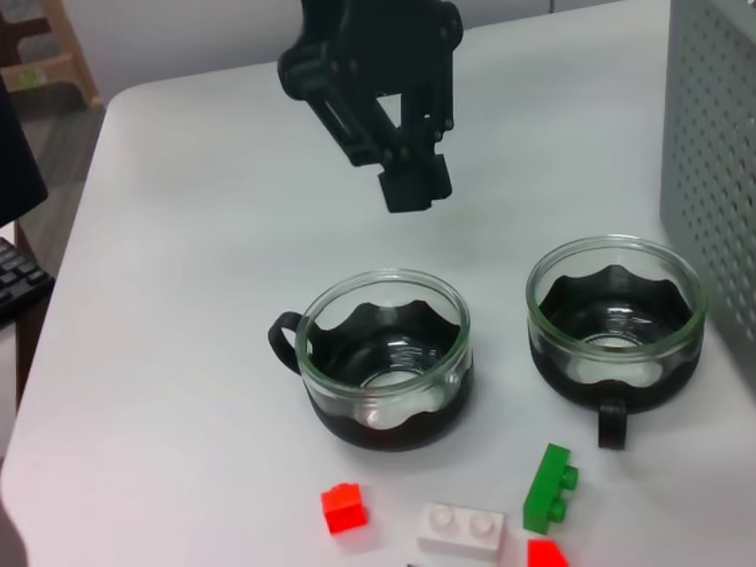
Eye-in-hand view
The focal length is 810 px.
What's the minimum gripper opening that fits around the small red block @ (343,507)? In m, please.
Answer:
Approximately 0.015 meters.
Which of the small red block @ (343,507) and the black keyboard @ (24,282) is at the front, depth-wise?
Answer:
The small red block is closest.
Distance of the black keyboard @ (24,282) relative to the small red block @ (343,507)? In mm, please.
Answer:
roughly 573 millimeters
